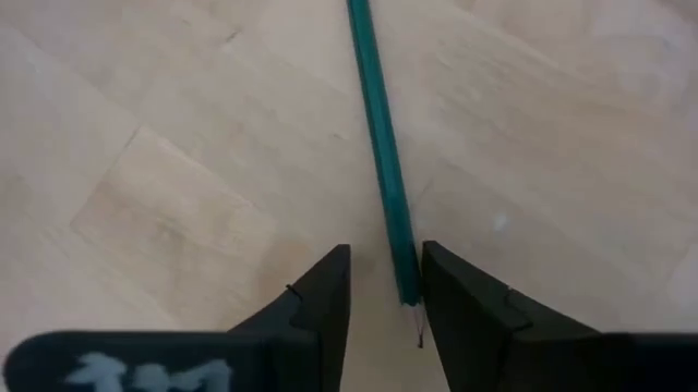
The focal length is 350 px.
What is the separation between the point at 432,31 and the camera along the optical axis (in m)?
0.092

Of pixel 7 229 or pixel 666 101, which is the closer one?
pixel 666 101

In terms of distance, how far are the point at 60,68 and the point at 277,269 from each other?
0.091 meters

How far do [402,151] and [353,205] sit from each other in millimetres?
19

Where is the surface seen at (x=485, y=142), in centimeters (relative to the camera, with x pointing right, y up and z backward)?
(3.5, 1.4, -9.0)

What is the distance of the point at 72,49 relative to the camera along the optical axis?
0.105 metres

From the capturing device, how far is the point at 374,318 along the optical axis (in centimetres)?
9.2

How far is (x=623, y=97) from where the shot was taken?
0.086 metres

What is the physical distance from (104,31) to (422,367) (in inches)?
5.21

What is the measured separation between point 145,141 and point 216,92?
0.084 ft

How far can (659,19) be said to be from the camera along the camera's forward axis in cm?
8.6

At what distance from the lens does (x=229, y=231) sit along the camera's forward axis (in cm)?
9.8

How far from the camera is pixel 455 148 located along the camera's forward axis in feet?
0.298

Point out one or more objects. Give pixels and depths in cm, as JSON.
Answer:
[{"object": "green pencil", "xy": [381, 152], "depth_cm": 9.2}]

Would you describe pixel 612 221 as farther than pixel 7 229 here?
No

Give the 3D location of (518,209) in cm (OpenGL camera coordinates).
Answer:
(4.2, -0.3, -8.9)

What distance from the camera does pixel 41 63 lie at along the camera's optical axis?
10.7cm
